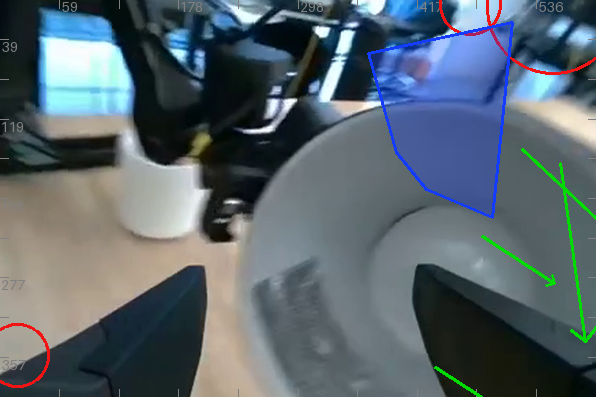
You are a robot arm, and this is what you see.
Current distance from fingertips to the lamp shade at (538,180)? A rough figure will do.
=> 110 millimetres
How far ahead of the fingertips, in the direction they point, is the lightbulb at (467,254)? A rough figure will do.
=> 74 millimetres
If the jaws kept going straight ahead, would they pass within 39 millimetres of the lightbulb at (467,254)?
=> No
